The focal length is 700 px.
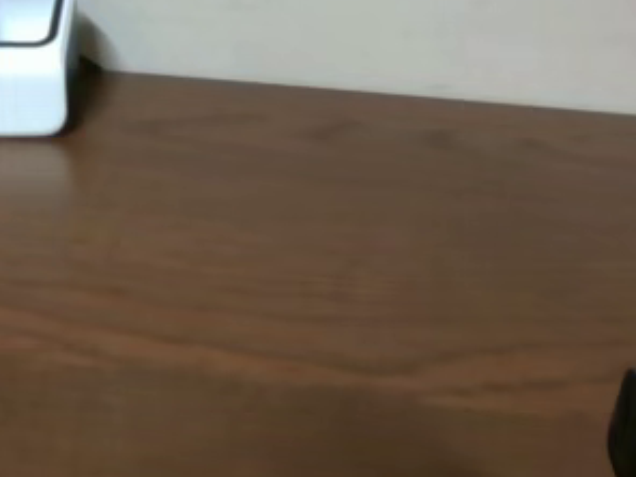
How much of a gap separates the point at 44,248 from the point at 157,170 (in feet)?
0.354

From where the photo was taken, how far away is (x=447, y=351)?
1.180 feet

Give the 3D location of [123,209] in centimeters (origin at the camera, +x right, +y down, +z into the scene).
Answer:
(-12.3, -1.8, 43.2)

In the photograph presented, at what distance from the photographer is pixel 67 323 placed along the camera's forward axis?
1.133 feet

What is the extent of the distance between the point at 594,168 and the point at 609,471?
0.280 meters

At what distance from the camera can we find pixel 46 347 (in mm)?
330

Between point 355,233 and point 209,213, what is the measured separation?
92 mm

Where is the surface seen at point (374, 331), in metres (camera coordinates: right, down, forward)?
(0.028, 0.047, 0.366)

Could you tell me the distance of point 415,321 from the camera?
1.231 feet

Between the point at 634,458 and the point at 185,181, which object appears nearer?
the point at 634,458

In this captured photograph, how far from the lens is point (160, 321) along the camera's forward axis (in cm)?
35.4

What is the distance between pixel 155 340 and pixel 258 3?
13.43 inches

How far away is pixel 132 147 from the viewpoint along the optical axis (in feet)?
1.634

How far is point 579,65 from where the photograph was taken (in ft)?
1.965

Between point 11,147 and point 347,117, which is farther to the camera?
point 347,117

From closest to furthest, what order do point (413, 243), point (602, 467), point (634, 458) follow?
point (634, 458)
point (602, 467)
point (413, 243)

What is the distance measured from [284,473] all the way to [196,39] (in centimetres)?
41.4

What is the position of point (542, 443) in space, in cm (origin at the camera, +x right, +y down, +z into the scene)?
(9.6, 8.8, 31.9)

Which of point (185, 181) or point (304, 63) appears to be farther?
point (304, 63)

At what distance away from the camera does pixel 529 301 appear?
39.9 cm

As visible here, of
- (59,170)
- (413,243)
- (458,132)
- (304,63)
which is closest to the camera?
(413,243)

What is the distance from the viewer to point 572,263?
17.00 inches

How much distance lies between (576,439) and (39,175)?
0.353 metres
